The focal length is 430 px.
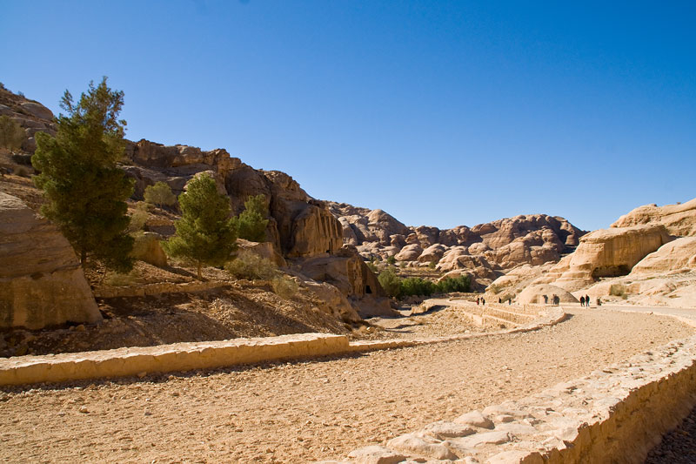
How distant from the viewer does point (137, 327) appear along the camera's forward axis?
1152 centimetres

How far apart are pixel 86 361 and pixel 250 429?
3654 mm

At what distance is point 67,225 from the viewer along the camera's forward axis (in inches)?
517

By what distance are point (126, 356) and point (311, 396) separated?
3.26m

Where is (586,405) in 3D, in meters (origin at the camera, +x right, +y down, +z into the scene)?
(3.01, 2.18, 5.38)

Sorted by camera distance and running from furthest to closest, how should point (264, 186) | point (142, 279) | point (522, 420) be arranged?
point (264, 186), point (142, 279), point (522, 420)

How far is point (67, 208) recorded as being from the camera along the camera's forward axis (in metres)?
13.2

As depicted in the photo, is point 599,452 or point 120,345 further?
point 120,345

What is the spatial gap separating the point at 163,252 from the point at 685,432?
18.2 meters

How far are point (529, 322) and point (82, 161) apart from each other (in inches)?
885

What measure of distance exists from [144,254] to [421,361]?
13258mm

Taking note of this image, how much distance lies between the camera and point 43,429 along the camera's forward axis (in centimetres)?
474

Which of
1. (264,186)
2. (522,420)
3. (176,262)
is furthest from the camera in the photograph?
(264,186)

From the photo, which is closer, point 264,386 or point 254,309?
point 264,386

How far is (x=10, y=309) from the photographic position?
10.2 meters

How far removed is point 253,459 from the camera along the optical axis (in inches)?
157

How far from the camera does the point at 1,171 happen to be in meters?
23.6

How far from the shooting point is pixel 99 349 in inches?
399

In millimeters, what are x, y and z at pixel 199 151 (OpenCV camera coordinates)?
(-18137, -9893, 52219)

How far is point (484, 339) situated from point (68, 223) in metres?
13.5

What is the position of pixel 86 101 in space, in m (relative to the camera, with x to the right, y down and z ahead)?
(-8.58, -4.29, 14.02)

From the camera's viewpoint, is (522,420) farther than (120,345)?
No

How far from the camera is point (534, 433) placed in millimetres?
4270
